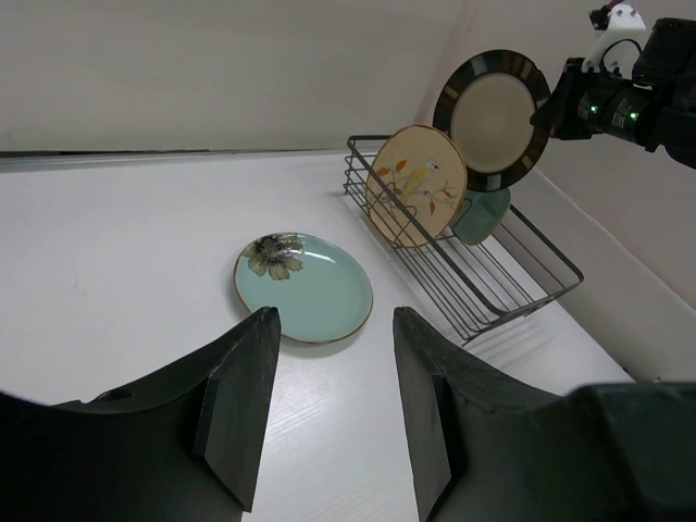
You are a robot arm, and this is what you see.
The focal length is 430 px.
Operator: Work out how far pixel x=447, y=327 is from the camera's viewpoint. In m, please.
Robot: about 0.658 meters
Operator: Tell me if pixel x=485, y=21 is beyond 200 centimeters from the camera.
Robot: no
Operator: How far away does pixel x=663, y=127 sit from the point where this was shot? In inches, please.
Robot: about 16.9 inches
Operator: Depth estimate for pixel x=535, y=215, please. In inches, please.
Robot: about 34.1 inches
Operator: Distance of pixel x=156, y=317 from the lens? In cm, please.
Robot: about 49.5 centimeters
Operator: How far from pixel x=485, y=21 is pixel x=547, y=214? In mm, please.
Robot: about 411 millimeters
